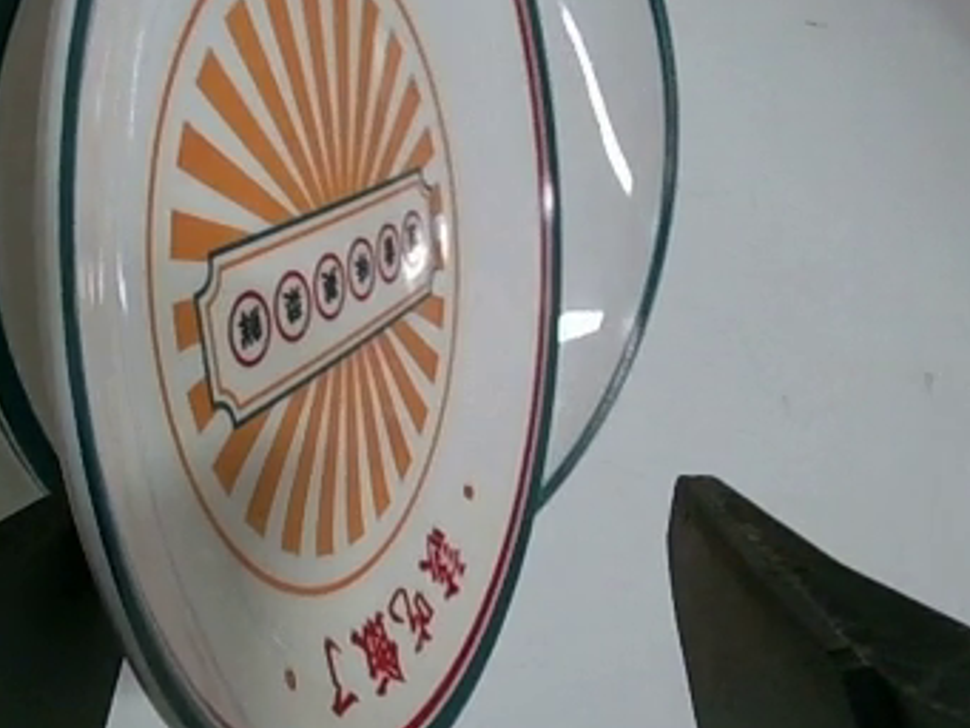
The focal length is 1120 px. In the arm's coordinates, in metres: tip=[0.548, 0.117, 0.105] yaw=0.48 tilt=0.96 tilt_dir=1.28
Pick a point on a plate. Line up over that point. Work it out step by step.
Plate: pixel (302, 163)
Going straight down, the gripper lands at: (333, 471)
Error right in the image ~ 0.000 m
Error up in the image ~ 0.043 m
Image right, in the arm's axes = (cos(yaw), sin(yaw)) = (cos(0.48), sin(0.48)) = (0.887, 0.462)
Image up, in the arm's axes = (-sin(yaw), cos(yaw)) = (-0.462, 0.887)
Move = error right * image right + error up * image up = 0.000 * (0.887, 0.462) + 0.043 * (-0.462, 0.887) = (-0.020, 0.038) m
Goal = tip + move = (0.548, 0.117) + (-0.020, 0.038) = (0.528, 0.155) m
Distance to move = sqrt((-0.020)**2 + 0.038**2) = 0.043 m
Lined up to begin with (within 0.02 m)? 0.043 >= 0.02, so no
